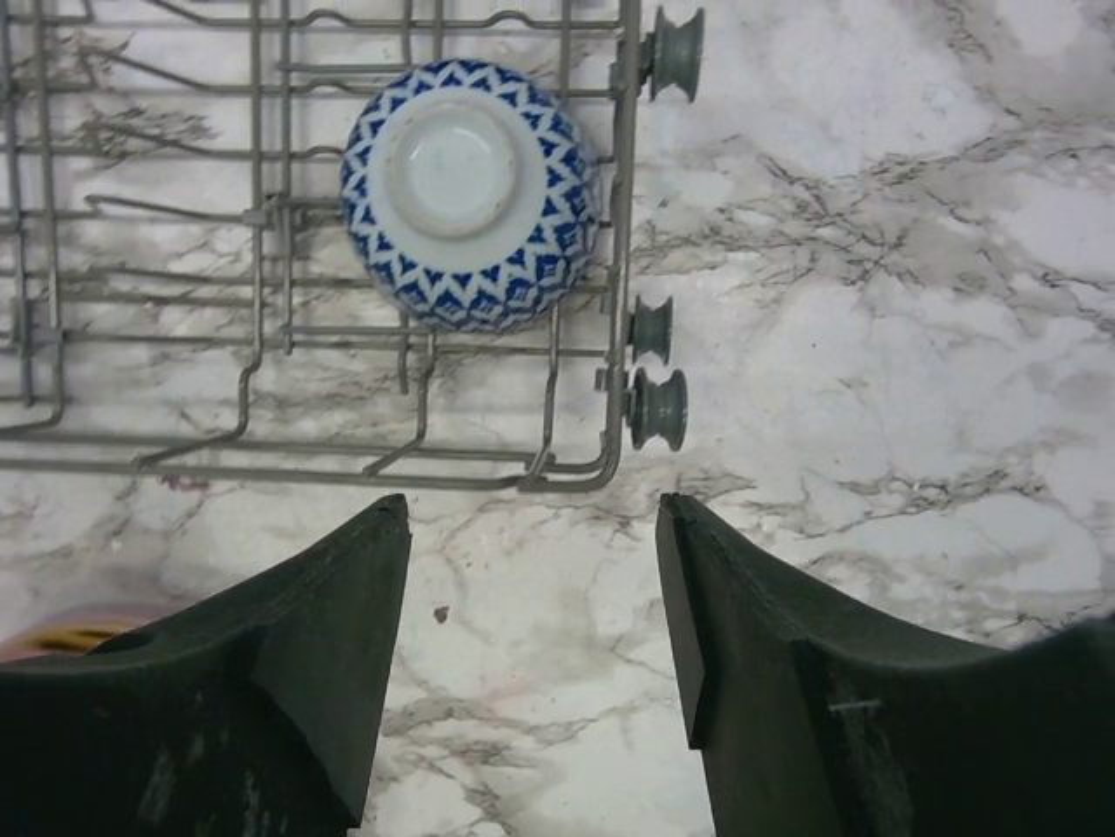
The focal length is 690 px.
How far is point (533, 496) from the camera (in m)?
0.34
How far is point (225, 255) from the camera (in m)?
0.33
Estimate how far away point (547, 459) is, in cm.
33.5
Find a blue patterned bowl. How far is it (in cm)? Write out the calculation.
Pixel: (471, 178)
Edge pixels: (380, 92), (557, 299)
Span in pixels = √((557 - 380)² + (299 - 92)²) = 272 px
True span ≈ 10.6 cm
Distance = focal length · true span / span in pixels = 690 · 10.6 / 272 = 26.9 cm
